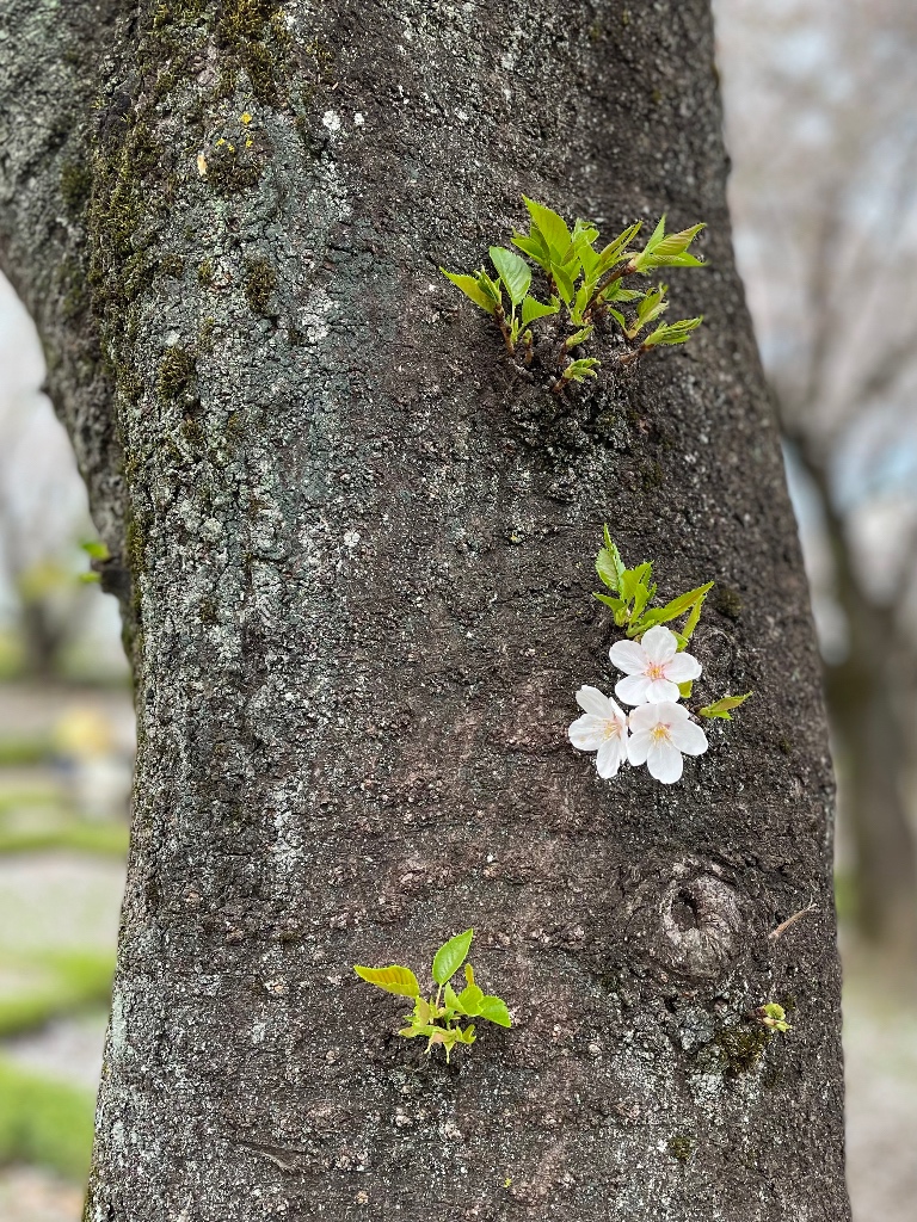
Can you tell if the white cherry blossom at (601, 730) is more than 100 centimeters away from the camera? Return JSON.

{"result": false}

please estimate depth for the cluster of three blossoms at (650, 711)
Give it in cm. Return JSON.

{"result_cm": 56.6}

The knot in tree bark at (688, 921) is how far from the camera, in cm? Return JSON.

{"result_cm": 58.1}

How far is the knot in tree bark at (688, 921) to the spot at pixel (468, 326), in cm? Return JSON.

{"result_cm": 24.2}

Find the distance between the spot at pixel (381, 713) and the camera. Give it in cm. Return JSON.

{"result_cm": 57.5}

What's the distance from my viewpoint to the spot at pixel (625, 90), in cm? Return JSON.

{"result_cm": 65.8}

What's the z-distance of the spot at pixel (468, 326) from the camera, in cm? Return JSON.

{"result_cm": 59.7}

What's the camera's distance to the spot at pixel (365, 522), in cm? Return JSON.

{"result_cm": 58.0}

